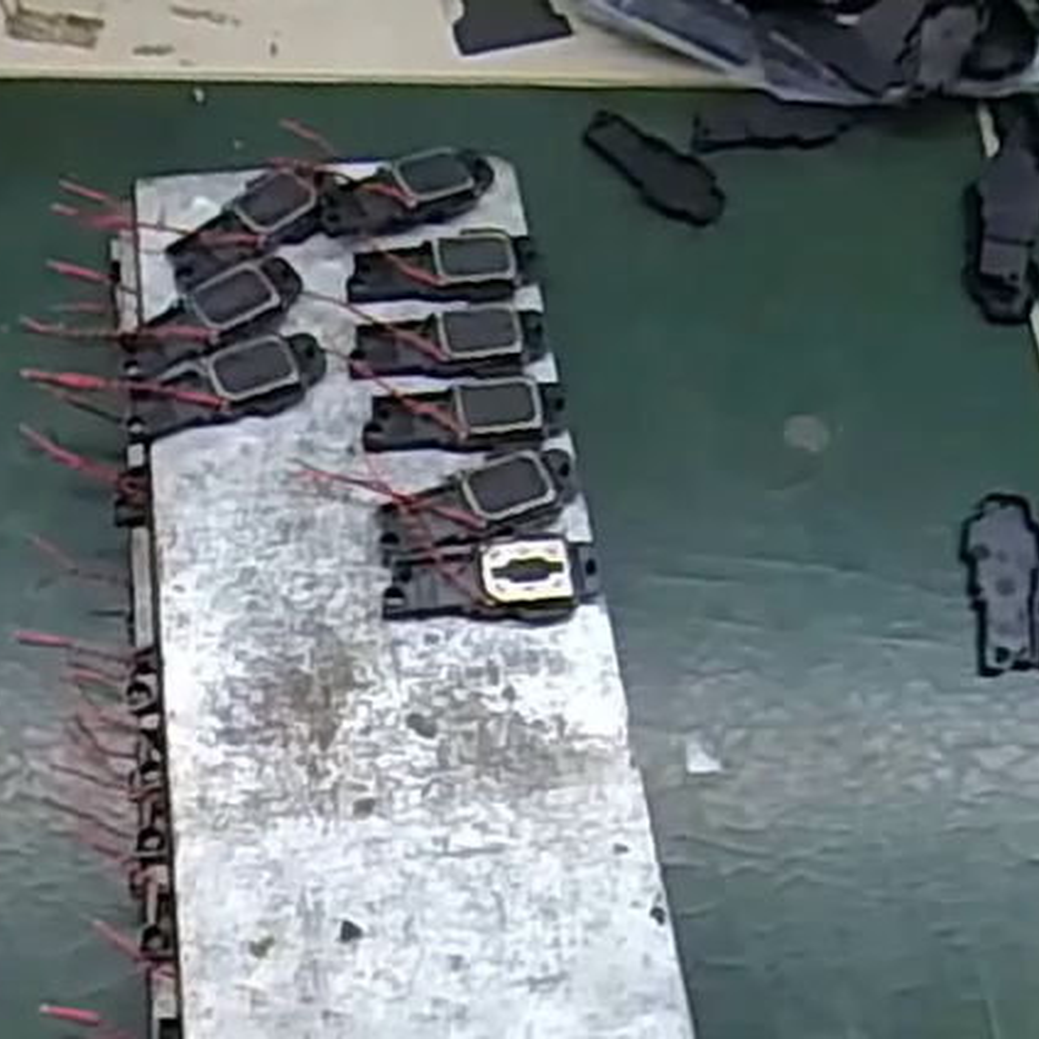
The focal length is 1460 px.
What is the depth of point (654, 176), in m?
0.347
